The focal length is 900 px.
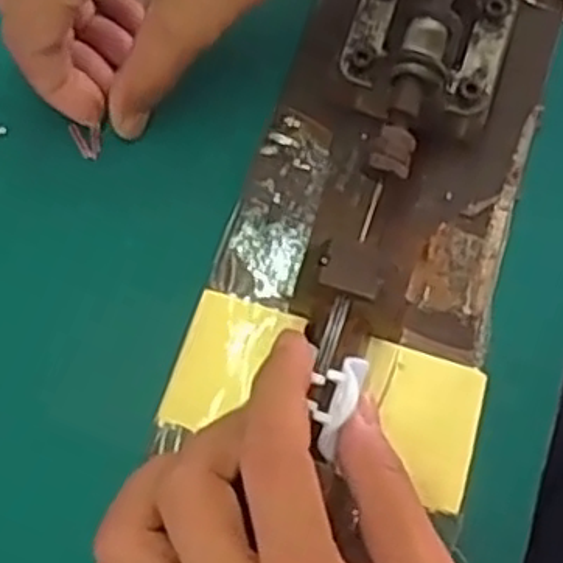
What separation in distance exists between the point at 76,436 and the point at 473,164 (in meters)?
0.180

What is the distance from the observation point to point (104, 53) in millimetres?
355

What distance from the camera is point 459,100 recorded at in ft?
1.062

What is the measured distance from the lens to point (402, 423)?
0.317m

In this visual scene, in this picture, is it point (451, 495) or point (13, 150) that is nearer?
point (451, 495)

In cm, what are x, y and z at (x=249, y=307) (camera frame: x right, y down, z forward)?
(-1.1, 0.9, 32.7)

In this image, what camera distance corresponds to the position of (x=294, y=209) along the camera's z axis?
33.9cm

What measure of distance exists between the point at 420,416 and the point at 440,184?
89mm

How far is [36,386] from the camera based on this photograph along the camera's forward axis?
33.3 centimetres

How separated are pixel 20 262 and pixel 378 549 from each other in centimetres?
17.4

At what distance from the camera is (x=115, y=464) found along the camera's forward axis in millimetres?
333

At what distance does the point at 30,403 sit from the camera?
1.087ft

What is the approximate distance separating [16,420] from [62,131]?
114 millimetres

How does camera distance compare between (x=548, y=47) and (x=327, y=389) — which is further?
(x=548, y=47)

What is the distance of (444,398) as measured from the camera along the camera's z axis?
1.047 ft

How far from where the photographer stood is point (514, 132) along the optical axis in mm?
347

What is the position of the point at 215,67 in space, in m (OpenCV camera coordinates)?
(-0.026, -0.086, 0.362)

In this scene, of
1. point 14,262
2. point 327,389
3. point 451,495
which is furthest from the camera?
point 14,262

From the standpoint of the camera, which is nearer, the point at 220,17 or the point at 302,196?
the point at 220,17

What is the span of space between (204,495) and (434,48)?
0.162 metres

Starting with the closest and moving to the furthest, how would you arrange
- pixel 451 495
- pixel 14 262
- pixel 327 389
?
pixel 327 389
pixel 451 495
pixel 14 262

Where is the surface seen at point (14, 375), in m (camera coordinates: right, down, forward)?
(-0.098, 0.034, 0.333)

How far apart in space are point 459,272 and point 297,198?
6.7 centimetres
